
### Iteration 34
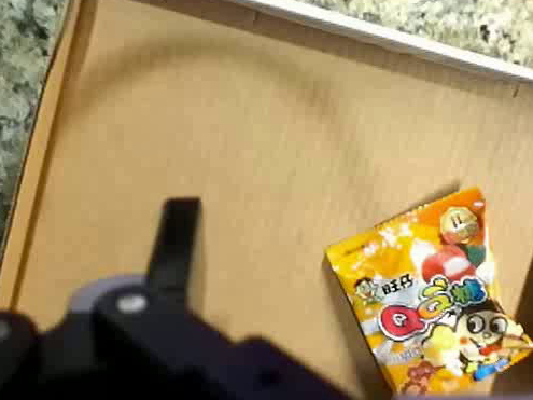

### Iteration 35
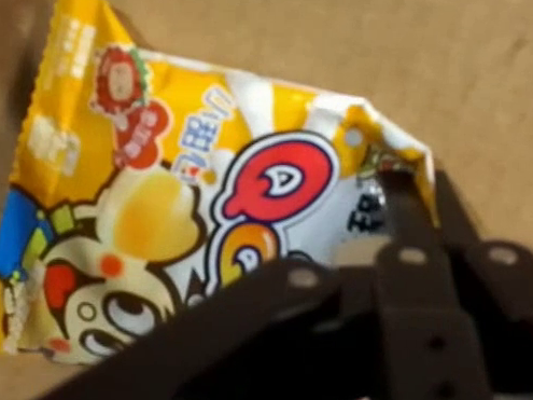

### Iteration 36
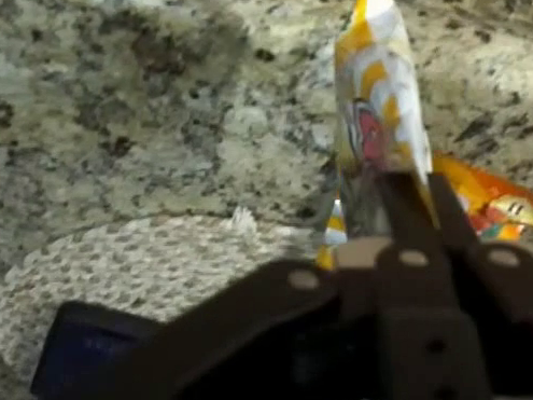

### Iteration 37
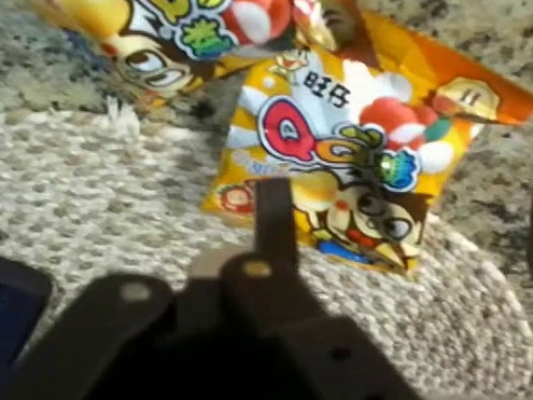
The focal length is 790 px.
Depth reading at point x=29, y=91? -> About 29.8 centimetres
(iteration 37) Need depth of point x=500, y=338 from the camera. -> About 37.0 centimetres
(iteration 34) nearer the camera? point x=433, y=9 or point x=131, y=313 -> Point x=131, y=313
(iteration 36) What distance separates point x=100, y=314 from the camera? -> About 46.6 centimetres
